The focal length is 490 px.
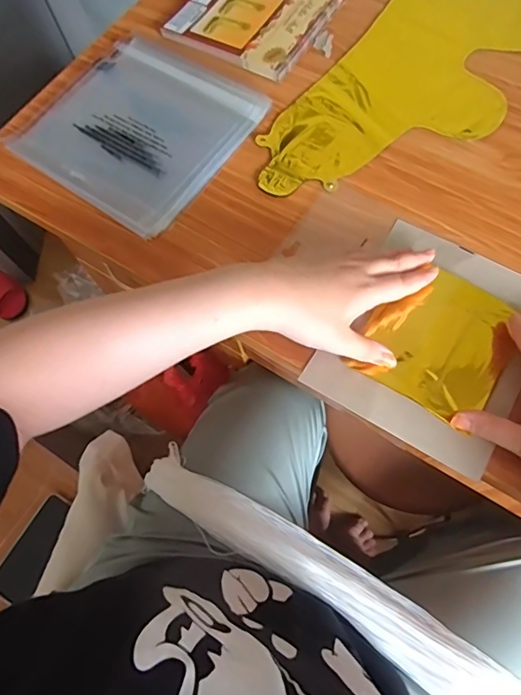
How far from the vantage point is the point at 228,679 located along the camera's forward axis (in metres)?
0.278

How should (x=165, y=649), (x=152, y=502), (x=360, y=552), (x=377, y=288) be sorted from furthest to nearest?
(x=360, y=552)
(x=152, y=502)
(x=377, y=288)
(x=165, y=649)

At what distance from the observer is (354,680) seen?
39.1cm

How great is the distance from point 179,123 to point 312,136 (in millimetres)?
148

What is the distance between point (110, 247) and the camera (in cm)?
48.2

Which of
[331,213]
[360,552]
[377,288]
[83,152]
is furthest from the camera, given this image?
[360,552]

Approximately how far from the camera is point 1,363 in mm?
352

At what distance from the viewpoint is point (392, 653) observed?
1.608 feet

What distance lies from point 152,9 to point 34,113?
207 millimetres

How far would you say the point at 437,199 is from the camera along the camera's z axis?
47.7 centimetres

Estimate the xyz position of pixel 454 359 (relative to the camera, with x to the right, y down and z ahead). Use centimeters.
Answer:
(16.4, 1.0, 40.7)

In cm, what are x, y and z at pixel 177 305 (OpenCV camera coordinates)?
(-6.1, -3.1, 36.1)

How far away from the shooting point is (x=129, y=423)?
1142 mm

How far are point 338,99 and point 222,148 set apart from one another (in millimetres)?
142

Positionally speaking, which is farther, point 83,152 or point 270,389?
point 270,389

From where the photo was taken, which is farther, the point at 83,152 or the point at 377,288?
the point at 83,152

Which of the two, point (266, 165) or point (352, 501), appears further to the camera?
point (352, 501)

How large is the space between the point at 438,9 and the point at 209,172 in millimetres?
346

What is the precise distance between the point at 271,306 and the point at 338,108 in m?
0.286

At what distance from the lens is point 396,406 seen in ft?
1.319

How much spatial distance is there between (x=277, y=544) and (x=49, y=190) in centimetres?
45.0

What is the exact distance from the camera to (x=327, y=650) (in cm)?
41.5

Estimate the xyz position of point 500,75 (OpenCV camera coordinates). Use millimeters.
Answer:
(267, -302, 523)
